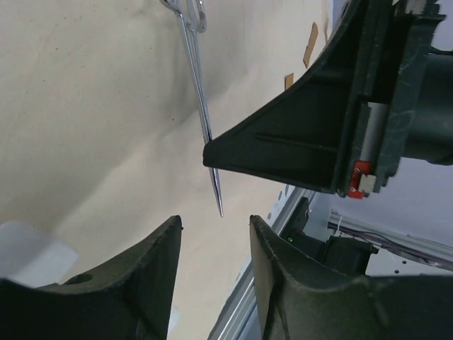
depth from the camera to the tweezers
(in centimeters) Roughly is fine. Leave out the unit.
20
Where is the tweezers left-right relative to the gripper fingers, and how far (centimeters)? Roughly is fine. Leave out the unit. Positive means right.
-2
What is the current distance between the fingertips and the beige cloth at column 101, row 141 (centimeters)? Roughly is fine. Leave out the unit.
8
